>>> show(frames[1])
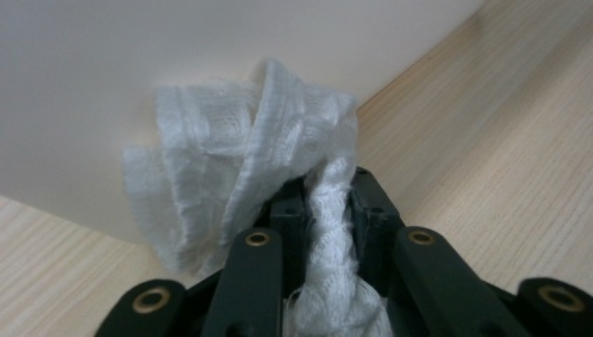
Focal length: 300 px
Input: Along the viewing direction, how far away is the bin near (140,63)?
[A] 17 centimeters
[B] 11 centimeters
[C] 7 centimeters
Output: [C] 7 centimeters
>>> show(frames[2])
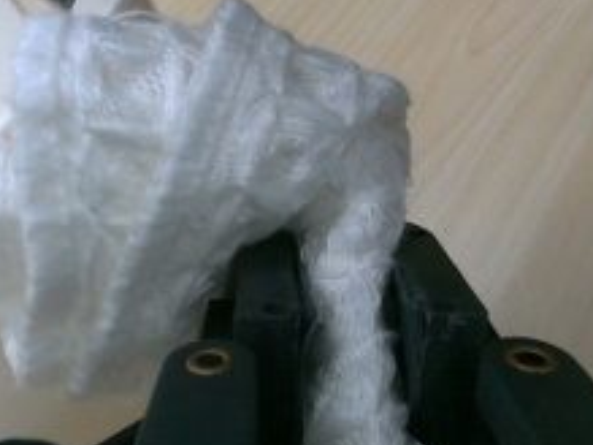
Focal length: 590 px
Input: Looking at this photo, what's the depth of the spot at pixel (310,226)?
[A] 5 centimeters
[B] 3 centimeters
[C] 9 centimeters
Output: [C] 9 centimeters
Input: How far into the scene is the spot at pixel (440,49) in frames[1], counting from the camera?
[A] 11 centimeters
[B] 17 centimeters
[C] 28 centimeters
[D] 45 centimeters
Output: [B] 17 centimeters
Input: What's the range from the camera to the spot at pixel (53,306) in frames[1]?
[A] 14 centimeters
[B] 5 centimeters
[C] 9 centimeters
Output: [A] 14 centimeters
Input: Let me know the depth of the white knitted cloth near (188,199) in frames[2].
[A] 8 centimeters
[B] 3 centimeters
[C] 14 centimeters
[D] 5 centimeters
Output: [A] 8 centimeters
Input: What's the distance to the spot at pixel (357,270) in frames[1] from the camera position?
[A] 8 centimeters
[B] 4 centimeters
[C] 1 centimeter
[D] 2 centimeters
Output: [A] 8 centimeters
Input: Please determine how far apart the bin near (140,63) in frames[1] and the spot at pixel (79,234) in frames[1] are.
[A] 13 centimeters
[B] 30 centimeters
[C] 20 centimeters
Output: [A] 13 centimeters
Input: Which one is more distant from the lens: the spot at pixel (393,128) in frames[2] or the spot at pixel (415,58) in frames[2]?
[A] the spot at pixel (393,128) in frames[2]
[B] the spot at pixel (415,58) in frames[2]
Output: [B] the spot at pixel (415,58) in frames[2]
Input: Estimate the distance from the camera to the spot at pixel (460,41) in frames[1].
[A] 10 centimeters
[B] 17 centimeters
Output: [B] 17 centimeters
